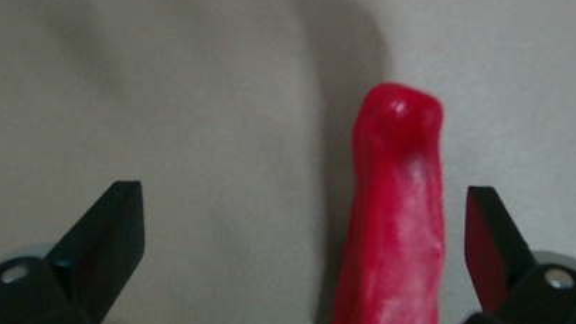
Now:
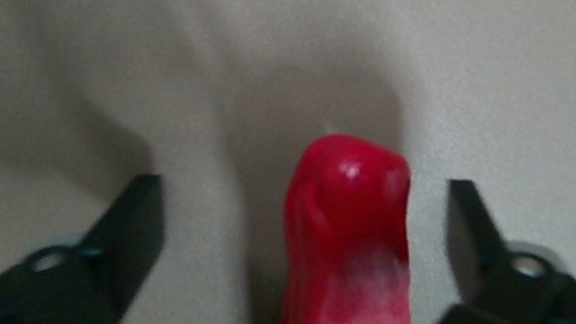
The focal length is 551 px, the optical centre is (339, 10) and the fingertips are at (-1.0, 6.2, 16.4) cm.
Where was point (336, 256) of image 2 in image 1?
[389, 166]
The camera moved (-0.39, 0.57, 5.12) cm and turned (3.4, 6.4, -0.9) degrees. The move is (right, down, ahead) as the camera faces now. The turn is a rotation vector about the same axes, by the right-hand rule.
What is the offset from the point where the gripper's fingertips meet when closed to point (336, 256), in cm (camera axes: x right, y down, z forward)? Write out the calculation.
Match in image 1: (389, 166)
Lens distortion: small
With the camera's turn undone = (389, 166) rotated by (-3.4, -6.4, 0.9) degrees = (325, 202)
Disparity in y = 202 - 256 = -54 px
Pixels from centre = 202 - 10 = 192 px
Depth = (focal length × move down - pixels from centre × move ahead) / disparity = (551 × 0.57 - 192 × 5.12) / (-54) = (314.07 - 983.04) / (-54) = -668.97 / (-54) = 12.4 cm
Right of the camera = (x - centre x) × depth / focal length = (336 - 339) × 12.4 / 551 = -0.1 cm
Down from the camera = (y - centre y) × depth / focal length = (256 - 10) × 12.4 / 551 = 5.5 cm
From the fingertips = (right, down, depth) - fingertips = (-0.1, 5.5, 12.4) - (-1.0, 6.2, 16.4) = (0.9, -0.7, -4.0) cm
Is that point where the fingertips would close? maybe
